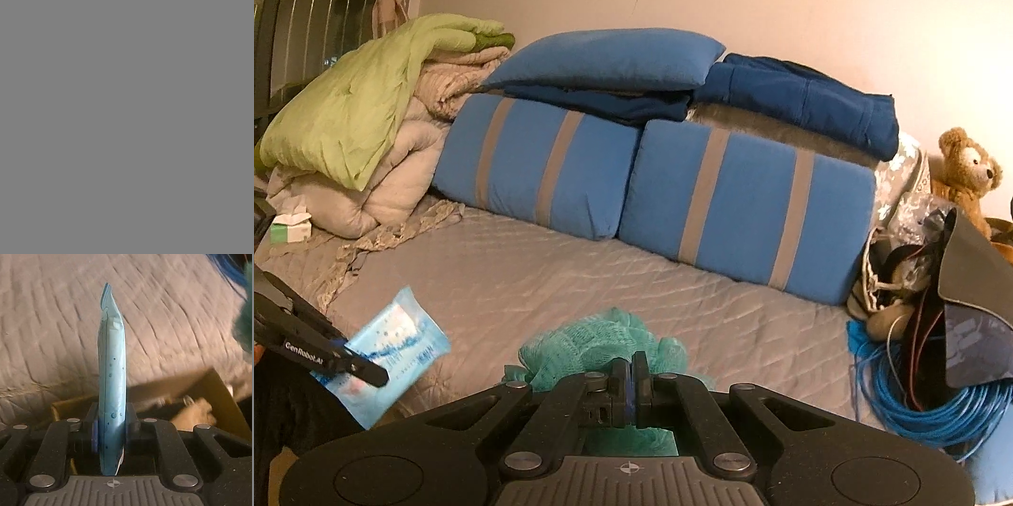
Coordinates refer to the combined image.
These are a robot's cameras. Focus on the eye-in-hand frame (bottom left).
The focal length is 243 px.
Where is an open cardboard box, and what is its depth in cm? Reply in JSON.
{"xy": [223, 397], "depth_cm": 33.2}
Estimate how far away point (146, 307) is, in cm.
44.8
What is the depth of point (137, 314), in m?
0.429
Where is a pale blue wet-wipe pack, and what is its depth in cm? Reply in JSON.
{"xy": [112, 371], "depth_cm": 11.1}
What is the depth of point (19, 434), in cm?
8.3
